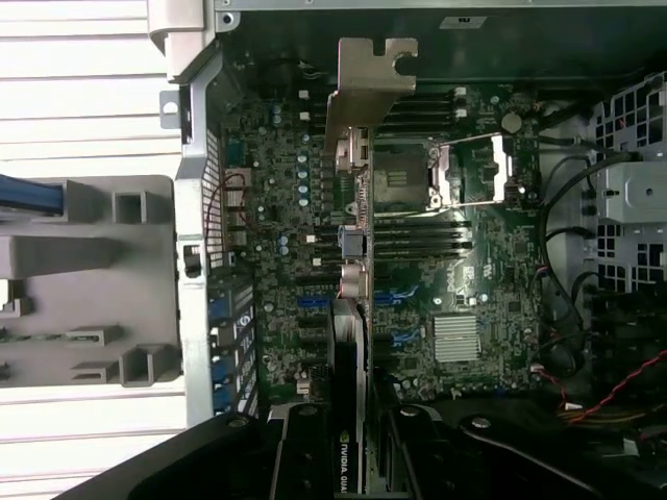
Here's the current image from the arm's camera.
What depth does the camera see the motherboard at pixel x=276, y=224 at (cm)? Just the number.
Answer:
39.6
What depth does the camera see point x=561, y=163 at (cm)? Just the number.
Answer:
40.9
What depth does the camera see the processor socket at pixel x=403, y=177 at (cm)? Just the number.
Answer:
39.7
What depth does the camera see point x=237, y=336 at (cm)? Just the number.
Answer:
30.8
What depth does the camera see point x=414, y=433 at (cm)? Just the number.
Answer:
9.7
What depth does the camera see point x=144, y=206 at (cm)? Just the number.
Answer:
36.9
